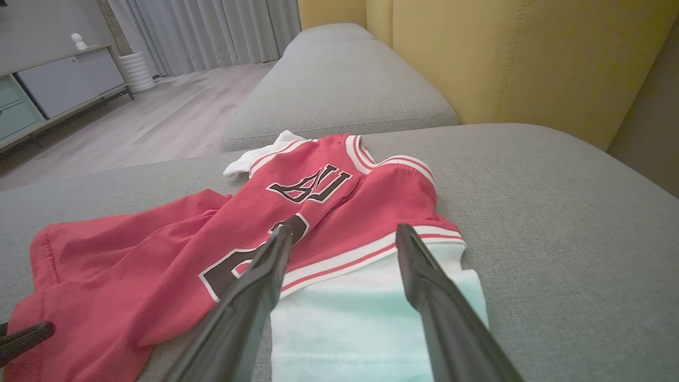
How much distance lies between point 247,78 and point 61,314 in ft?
9.531

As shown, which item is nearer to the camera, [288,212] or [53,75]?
[288,212]

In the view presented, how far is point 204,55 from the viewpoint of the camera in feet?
10.645

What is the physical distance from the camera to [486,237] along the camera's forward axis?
21.8 centimetres

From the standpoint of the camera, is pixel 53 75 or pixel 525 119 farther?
pixel 53 75

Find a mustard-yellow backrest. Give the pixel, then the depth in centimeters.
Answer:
(504, 53), 46.0 centimeters

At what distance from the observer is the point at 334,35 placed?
61.99 inches

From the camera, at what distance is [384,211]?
229 mm

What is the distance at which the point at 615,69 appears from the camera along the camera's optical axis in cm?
43.7

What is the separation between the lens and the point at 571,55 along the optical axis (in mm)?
427

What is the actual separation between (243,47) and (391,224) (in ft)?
12.556

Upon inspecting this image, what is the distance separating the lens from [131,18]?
282.6cm

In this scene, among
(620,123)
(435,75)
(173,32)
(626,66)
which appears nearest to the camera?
(626,66)

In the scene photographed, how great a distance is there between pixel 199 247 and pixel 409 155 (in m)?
0.261

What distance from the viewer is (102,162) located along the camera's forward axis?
1410 millimetres

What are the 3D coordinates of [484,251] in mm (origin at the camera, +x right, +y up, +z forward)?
(116, -32, 209)

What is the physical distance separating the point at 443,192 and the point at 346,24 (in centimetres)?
239.6

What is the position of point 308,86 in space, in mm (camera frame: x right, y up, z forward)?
(-82, 331, 686)
